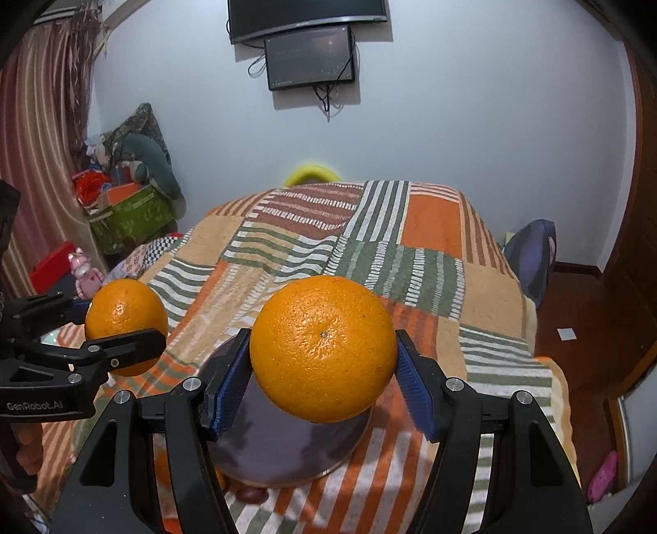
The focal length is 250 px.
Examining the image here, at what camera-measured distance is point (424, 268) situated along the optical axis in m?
0.35

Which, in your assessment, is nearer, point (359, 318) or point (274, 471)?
point (359, 318)

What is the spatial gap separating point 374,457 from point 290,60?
4.157ft

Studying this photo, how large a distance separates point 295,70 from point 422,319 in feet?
3.61

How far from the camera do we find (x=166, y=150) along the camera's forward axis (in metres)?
1.22

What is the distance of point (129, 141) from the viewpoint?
104.3cm

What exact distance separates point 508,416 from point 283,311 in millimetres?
90

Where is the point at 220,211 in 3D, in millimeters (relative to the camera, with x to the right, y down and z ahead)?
(-222, -134, 516)

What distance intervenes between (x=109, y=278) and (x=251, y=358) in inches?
42.72

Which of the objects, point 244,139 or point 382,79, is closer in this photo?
point 382,79

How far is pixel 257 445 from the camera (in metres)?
0.19

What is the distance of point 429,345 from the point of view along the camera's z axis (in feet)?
0.95

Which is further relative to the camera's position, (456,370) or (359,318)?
(456,370)

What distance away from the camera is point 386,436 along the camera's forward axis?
191mm

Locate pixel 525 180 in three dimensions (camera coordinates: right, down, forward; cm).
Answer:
(106.2, -48.1, 93.7)

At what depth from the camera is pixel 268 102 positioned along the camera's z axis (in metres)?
1.02

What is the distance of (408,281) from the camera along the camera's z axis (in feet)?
1.13
